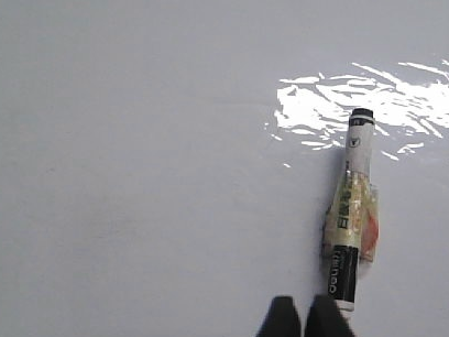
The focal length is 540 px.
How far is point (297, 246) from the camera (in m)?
0.302
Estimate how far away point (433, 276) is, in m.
0.305
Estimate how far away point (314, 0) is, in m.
0.365
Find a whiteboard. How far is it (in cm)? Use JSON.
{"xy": [153, 93], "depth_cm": 32.8}
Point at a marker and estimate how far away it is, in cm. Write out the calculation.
Location: (351, 216)
Opposite edges: (330, 210), (376, 215)
Span in pixels = √((376 − 330)² + (215 − 210)²) = 46 px
Real span ≈ 2.6 cm
Depth = focal length × real span / span in pixels = 540 × 2.6 / 46 = 30.5 cm
